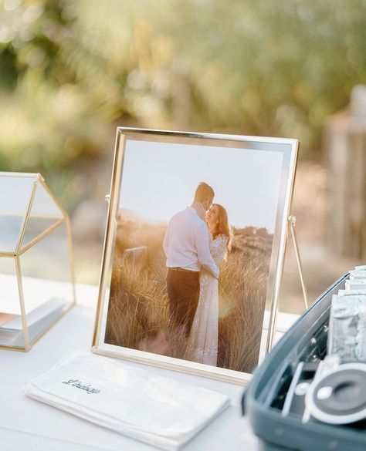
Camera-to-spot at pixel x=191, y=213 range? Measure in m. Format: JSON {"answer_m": 0.961}
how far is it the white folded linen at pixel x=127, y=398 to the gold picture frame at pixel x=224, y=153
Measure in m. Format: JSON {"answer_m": 0.283}
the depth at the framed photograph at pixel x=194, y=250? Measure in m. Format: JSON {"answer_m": 0.952}
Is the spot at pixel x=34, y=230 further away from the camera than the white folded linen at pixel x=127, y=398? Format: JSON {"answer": true}
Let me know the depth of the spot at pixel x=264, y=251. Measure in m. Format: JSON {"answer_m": 0.932}
